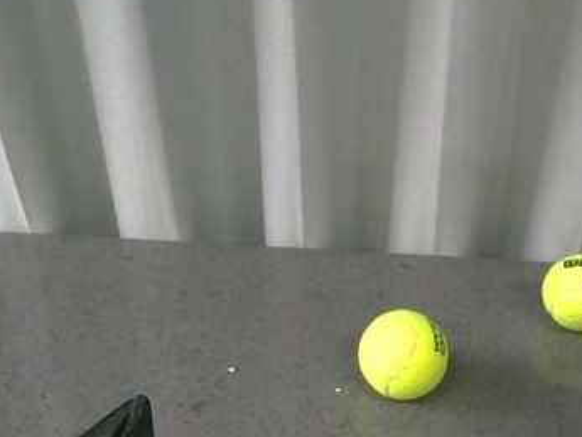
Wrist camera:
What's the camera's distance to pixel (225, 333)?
Around 0.583 m.
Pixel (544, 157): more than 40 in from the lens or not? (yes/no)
no
